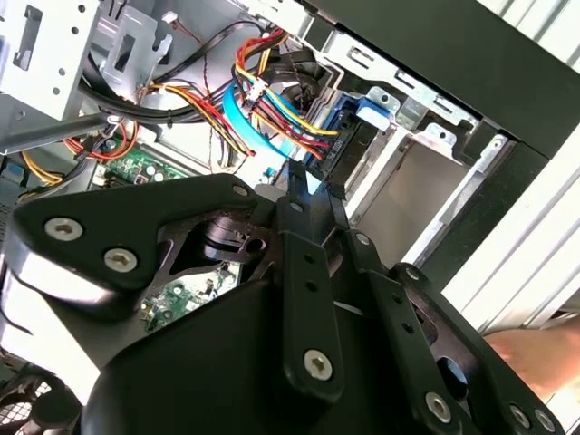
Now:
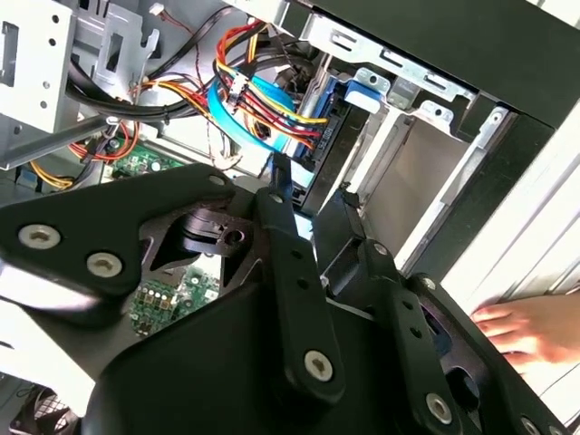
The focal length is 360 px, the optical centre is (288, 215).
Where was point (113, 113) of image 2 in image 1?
[118, 111]
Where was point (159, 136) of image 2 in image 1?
[156, 141]
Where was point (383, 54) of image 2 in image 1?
[398, 75]
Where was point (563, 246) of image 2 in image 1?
[539, 280]
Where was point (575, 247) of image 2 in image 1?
[550, 282]
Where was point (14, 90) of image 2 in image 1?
[28, 74]
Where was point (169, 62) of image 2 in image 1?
[176, 70]
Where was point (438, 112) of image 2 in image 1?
[442, 135]
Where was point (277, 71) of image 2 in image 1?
[284, 86]
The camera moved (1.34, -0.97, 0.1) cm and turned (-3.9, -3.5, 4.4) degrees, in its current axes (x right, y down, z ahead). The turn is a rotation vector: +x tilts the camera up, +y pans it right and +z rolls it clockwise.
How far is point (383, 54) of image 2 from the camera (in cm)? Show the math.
In image 1: (398, 75)
Lens distortion: small
Without the rotation = (398, 75) rotated by (3.9, 3.5, -4.4) degrees = (414, 33)
Parallax in x = 414 − 383 = 31 px
Pixels from centre = 414 − 288 = 126 px
Depth = (focal length × move right − pixels from centre × move ahead) ÷ parallax = (360 × 1.34 − 126 × 0.1) ÷ 31 = (482.4 − 12.6) ÷ 31 = 469.8 ÷ 31 = 15.2 cm
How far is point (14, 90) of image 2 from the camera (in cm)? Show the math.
In image 1: (28, 74)
Lens distortion: small
Without the rotation = (28, 74) rotated by (3.9, 3.5, -4.4) degrees = (43, 71)
Parallax in x = 43 − 14 = 29 px
Pixels from centre = 43 − 288 = -245 px
Depth = (focal length × move right − pixels from centre × move ahead) ÷ parallax = (360 × 1.34 − (-245) × 0.1) ÷ 29 = (482.4 − (-24.5)) ÷ 29 = 506.9 ÷ 29 = 17.5 cm
